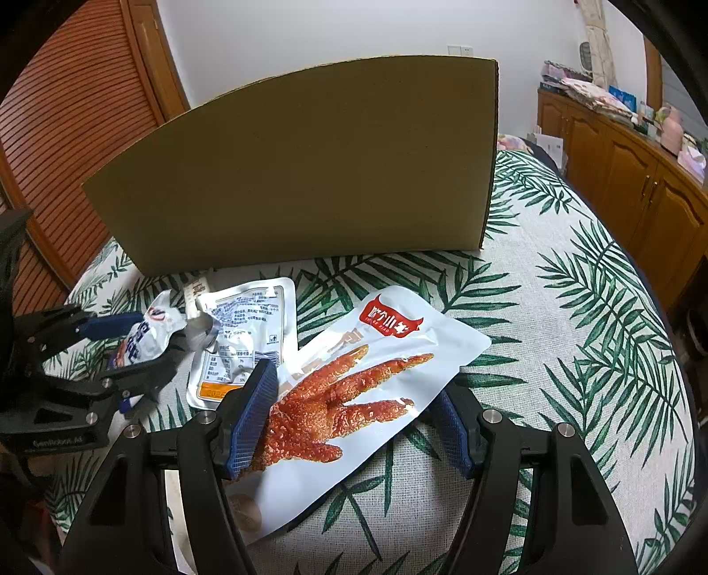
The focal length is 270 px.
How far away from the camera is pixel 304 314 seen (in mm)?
159

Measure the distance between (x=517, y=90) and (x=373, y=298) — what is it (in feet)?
7.002

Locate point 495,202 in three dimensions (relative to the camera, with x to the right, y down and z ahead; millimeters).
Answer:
(130, -79, 203)

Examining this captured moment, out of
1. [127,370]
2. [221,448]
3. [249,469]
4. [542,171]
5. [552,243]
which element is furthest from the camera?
[542,171]

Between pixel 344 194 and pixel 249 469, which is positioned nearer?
pixel 249 469

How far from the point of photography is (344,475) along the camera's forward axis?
0.086 m

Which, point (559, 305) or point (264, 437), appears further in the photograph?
point (559, 305)

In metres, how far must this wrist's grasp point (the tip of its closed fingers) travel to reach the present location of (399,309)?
0.038

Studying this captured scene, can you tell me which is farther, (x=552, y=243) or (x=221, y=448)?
(x=552, y=243)

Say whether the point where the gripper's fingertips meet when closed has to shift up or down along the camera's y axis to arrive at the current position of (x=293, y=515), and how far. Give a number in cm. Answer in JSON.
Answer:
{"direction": "down", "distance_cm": 4.7}

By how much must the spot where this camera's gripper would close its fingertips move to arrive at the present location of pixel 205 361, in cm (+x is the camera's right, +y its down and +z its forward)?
(-8.3, 0.3, 0.9)

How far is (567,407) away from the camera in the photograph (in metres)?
0.091

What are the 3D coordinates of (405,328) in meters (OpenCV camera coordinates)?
(0.027, 0.016, 0.121)

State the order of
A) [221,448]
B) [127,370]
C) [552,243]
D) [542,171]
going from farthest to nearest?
[542,171], [552,243], [127,370], [221,448]

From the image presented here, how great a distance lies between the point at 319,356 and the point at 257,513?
78mm

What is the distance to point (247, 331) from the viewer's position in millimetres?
141

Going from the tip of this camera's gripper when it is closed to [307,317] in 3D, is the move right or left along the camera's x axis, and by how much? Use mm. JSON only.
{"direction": "left", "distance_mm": 24}

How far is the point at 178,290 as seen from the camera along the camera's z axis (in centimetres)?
19.9

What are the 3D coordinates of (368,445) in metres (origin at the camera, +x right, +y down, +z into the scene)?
(0.008, 0.056, 0.090)

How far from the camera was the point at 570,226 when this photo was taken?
17.0cm

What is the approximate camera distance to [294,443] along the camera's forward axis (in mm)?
96

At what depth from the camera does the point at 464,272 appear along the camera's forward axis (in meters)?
0.159

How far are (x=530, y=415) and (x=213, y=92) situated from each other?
2260 millimetres

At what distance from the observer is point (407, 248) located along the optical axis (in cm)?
17.5

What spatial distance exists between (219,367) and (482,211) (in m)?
0.177

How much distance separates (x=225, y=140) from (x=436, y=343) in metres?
0.147

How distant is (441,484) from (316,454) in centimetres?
5.4
